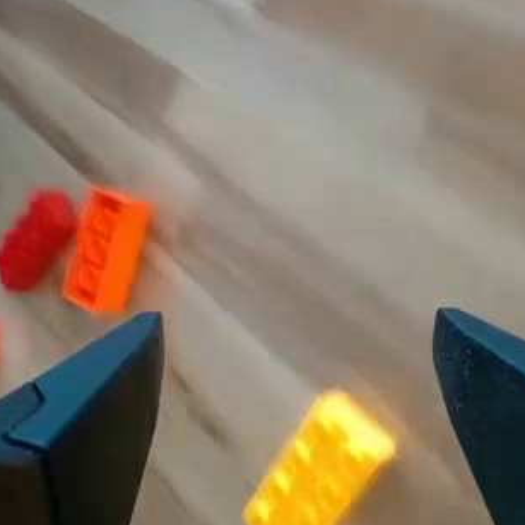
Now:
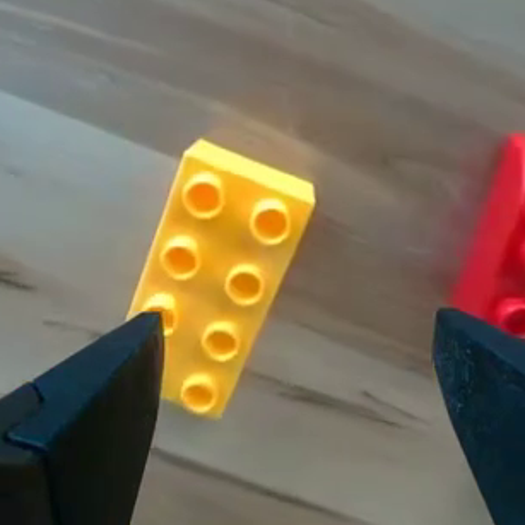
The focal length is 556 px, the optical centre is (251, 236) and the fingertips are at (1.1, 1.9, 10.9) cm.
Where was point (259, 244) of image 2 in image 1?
[340, 472]
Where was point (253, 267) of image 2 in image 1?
[334, 486]
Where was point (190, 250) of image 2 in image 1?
[304, 458]
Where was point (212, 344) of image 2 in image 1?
out of view
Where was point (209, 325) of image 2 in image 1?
[301, 512]
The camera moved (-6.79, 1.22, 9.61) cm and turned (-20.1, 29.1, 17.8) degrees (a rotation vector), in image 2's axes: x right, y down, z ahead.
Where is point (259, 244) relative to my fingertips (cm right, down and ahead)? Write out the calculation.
Same point in image 1: (340, 472)
Lens distortion: small
Without the rotation = (340, 472) rotated by (20.1, -29.1, -17.8) degrees = (91, 274)
Disparity in x = 91 − 259 = -168 px
Pixels from centre = 91 − 251 = -160 px
Depth = (focal length × move right − pixels from centre × move ahead) ÷ disparity = (556 × (-6.79) − (-160) × 9.61) ÷ (-168) = (-3775.24 − (-1537.6)) ÷ (-168) = -2237.64 ÷ (-168) = 13.3 cm
Right of the camera = (x − centre x) × depth ÷ focal length = (259 − 251) × 13.3 ÷ 556 = 0.2 cm
Down from the camera = (y − centre y) × depth ÷ focal length = (244 − 236) × 13.3 ÷ 556 = 0.2 cm
From the fingertips = (right, down, depth) − fingertips = (0.2, 0.2, 13.3) − (1.1, 1.9, 10.9) = (-0.9, -1.7, 2.4) cm
Would the fingertips close on that exact spot? no
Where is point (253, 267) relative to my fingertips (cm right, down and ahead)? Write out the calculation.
Same point in image 1: (334, 486)
Lens distortion: small
Without the rotation = (334, 486) rotated by (20.1, -29.1, -17.8) degrees = (90, 288)
Disparity in x = 90 − 253 = -163 px
Pixels from centre = 90 − 251 = -161 px
Depth = (focal length × move right − pixels from centre × move ahead) ÷ disparity = (556 × (-6.79) − (-161) × 9.61) ÷ (-163) = (-3775.24 − (-1547.21)) ÷ (-163) = -2228.03 ÷ (-163) = 13.7 cm
Right of the camera = (x − centre x) × depth ÷ focal length = (253 − 251) × 13.7 ÷ 556 = 0.0 cm
Down from the camera = (y − centre y) × depth ÷ focal length = (267 − 236) × 13.7 ÷ 556 = 0.8 cm
From the fingertips = (right, down, depth) − fingertips = (0.0, 0.8, 13.7) − (1.1, 1.9, 10.9) = (-1.1, -1.1, 2.8) cm
Would the fingertips close on that exact spot? no
